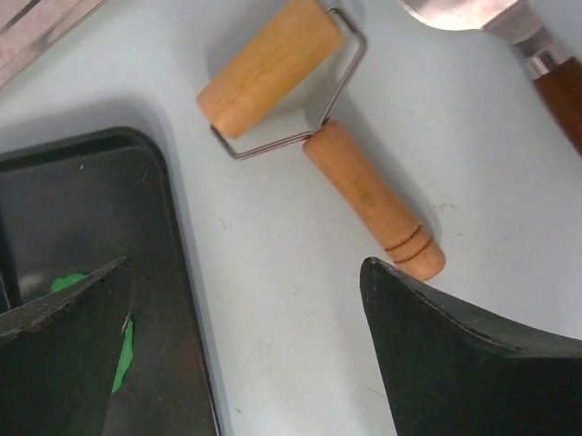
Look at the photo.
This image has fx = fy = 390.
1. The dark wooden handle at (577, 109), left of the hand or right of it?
Easy: right.
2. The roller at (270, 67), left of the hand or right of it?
Easy: right.
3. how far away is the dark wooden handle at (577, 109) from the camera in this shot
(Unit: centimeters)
20.6 cm, roughly.
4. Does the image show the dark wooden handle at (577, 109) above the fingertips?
Yes.
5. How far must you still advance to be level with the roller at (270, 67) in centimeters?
About 13.7 cm along the axis.
